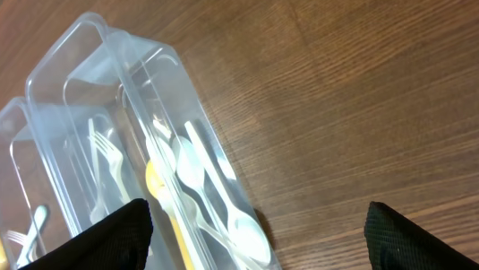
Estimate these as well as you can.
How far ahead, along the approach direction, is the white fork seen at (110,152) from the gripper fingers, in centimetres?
24.6 centimetres.
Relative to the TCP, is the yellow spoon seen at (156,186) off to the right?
No.
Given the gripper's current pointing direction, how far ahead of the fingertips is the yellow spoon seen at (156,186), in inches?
7.8 inches.
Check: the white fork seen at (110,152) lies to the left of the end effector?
Yes.
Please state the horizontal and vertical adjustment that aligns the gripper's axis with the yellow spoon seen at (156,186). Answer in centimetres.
Left 12.1 centimetres, then down 15.4 centimetres.
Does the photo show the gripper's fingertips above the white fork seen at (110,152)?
No.
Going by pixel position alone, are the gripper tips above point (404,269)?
Yes.
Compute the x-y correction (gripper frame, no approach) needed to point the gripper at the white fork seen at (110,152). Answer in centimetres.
Left 19.4 centimetres, then down 13.9 centimetres.
